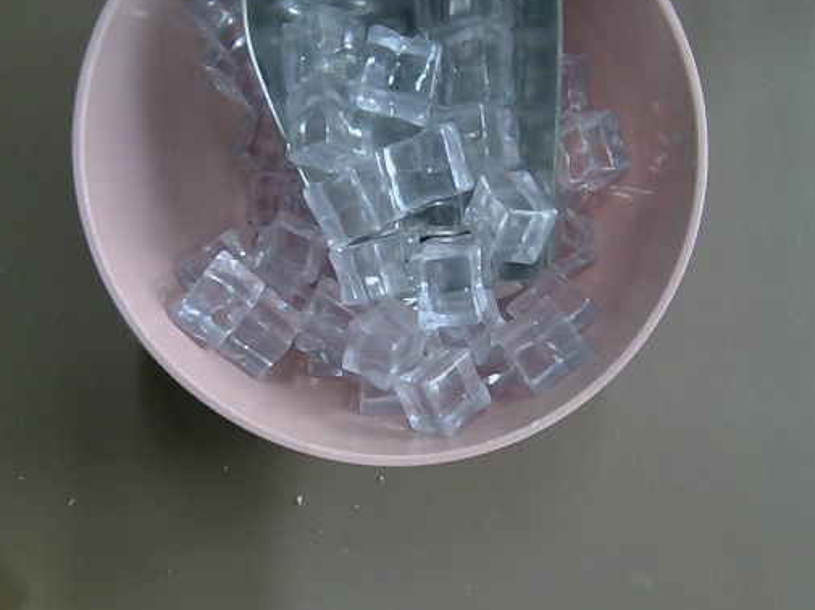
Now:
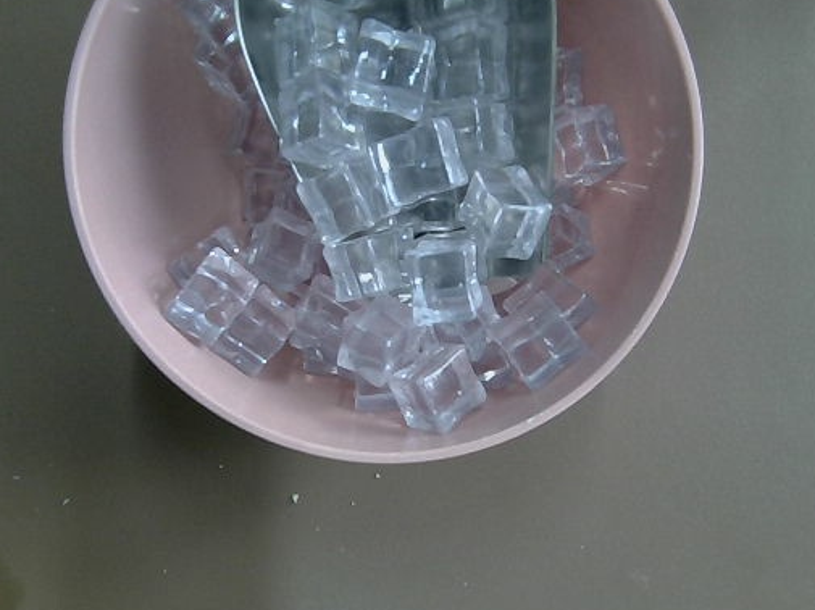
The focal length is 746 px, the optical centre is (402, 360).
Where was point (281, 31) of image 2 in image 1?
[289, 36]
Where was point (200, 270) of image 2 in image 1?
[207, 273]
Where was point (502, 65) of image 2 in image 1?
[508, 71]
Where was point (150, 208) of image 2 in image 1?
[157, 212]
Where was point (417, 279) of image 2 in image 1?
[422, 283]
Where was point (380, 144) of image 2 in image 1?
[386, 149]
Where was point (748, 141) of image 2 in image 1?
[751, 146]
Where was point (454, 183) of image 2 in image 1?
[459, 188]
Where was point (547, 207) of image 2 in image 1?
[552, 212]
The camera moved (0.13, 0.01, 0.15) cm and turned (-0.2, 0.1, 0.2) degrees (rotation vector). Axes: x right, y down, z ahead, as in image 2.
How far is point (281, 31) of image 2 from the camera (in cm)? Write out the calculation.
Match in image 1: (289, 36)
Lens distortion: small
With the camera's turn undone = (289, 36) rotated by (0.2, -0.1, -0.2) degrees = (286, 33)
Parallax in x = 286 − 281 = 5 px, too small to triangulate
Depth by eye ≈ 24.3 cm
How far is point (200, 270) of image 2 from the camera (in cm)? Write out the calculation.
Match in image 1: (207, 273)
Lens distortion: small
With the camera's turn undone = (207, 273) rotated by (0.2, -0.1, -0.2) degrees = (205, 271)
Parallax in x = 205 − 200 = 5 px, too small to triangulate
Depth by eye ≈ 26.3 cm
